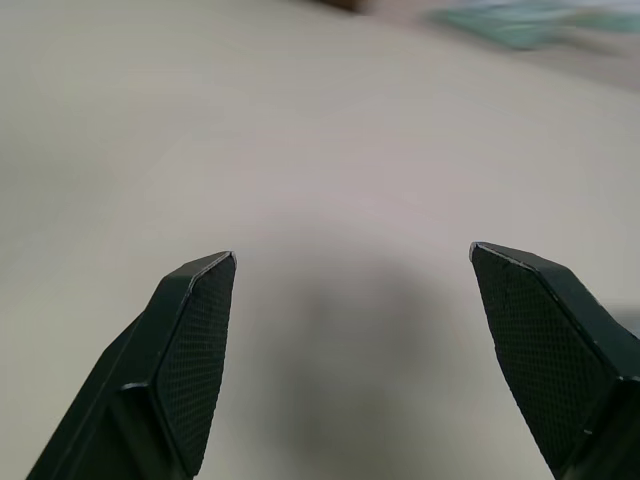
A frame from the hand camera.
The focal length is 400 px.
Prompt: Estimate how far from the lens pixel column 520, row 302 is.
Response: Approx. 7.7cm

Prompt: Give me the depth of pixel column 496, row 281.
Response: Approx. 8.8cm

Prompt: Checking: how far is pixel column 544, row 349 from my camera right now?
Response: Approx. 6.9cm

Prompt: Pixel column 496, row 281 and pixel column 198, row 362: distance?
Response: Approx. 6.5cm

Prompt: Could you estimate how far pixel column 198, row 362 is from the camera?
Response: Approx. 7.2cm

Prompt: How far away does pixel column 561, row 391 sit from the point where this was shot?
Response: Approx. 6.5cm

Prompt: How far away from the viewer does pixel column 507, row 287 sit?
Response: Approx. 8.3cm

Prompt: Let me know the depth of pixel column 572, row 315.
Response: Approx. 6.4cm

